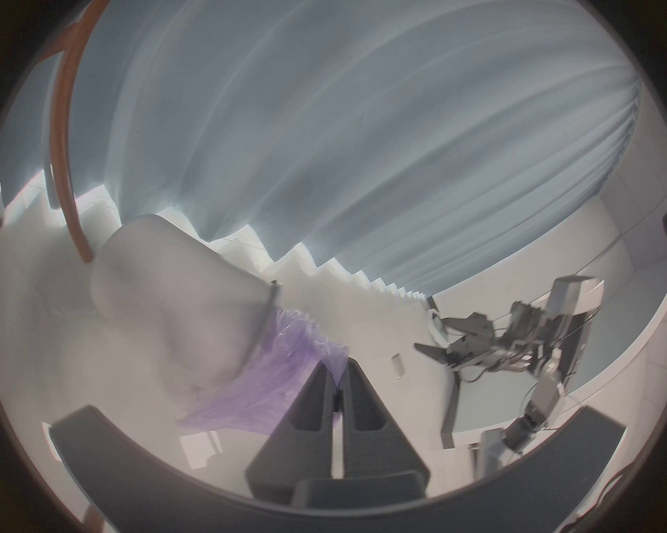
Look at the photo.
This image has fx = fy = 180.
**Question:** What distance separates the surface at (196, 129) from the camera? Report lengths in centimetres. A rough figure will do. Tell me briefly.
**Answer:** Relative to the camera, the surface at (196, 129) sits at a depth of 21 centimetres.

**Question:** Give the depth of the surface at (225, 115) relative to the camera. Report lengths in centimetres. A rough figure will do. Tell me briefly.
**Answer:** The surface at (225, 115) lies at roughly 21 centimetres from the camera.

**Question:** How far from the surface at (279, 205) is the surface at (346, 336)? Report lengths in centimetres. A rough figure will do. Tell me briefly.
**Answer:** The Euclidean distance from the surface at (346, 336) to the surface at (279, 205) measures 50 centimetres.

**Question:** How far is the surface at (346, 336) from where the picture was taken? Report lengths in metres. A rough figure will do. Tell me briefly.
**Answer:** From where the picture was taken, the surface at (346, 336) is about 0.64 metres away.

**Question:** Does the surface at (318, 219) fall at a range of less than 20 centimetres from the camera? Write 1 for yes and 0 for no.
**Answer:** 0

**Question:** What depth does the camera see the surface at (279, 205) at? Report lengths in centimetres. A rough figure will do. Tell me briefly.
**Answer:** Measured from the camera, the surface at (279, 205) is 43 centimetres away.

